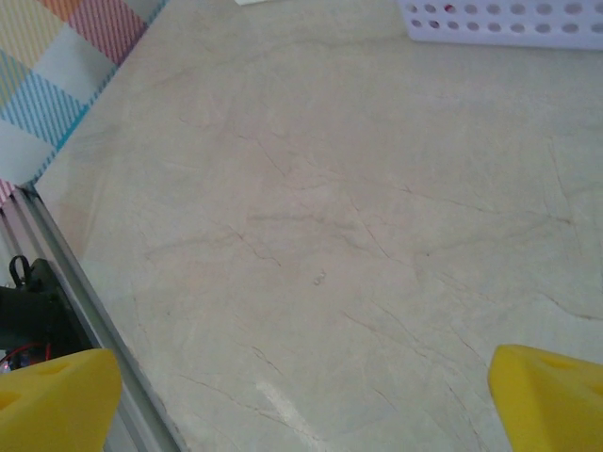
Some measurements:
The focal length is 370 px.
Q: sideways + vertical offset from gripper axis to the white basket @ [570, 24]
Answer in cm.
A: right: 16.4 centimeters; up: 8.5 centimeters
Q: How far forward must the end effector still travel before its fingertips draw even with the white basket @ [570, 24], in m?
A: 0.189 meters
